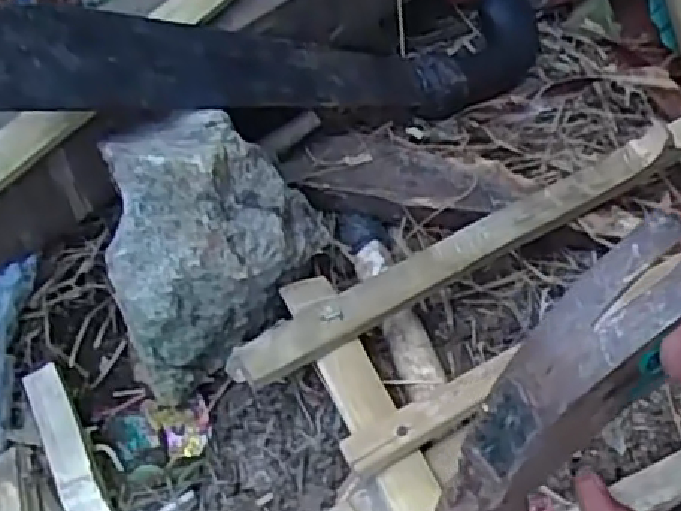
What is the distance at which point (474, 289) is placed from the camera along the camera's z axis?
435 mm

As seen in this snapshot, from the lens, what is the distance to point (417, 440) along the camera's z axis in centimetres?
34.9

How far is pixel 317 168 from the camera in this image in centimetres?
44.0

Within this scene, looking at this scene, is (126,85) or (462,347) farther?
(462,347)

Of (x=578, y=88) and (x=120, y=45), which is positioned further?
(x=578, y=88)

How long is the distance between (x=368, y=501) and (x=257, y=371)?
0.236 feet

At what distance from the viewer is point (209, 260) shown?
1.182 feet

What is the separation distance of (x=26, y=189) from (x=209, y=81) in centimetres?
9.2

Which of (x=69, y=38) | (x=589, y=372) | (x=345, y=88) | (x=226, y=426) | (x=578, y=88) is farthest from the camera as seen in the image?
(x=578, y=88)

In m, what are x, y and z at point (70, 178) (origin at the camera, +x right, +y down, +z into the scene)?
(-0.121, -0.035, 0.392)

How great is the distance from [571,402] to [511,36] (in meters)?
0.379

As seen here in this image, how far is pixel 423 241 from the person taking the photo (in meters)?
0.443

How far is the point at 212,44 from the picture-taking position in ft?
1.311

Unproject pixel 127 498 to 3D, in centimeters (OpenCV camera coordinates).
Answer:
(-9.0, 10.3, 36.3)

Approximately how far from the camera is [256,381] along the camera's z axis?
0.361 meters

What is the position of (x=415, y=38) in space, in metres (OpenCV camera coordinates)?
(0.050, -0.144, 0.559)

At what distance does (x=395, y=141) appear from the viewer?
46.7 centimetres

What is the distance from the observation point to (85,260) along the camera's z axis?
0.417 metres

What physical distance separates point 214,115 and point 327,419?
146 mm

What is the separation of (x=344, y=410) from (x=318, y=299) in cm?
5.5

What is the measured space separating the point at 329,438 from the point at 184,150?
14.2cm

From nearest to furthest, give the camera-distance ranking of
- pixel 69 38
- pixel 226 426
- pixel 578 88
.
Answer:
pixel 69 38 → pixel 226 426 → pixel 578 88

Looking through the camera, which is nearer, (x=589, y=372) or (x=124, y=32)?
(x=589, y=372)
